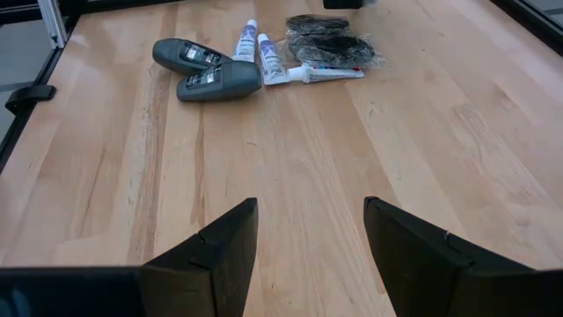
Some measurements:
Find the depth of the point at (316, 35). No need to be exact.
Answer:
0.41 metres.
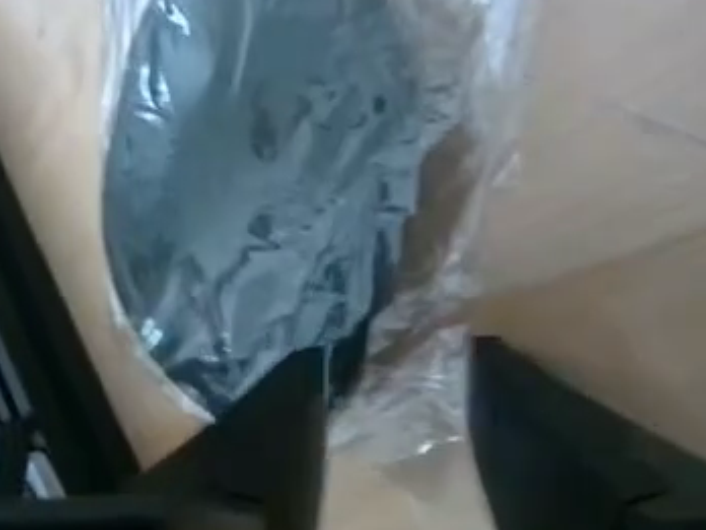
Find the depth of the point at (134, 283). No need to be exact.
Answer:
0.12 metres.
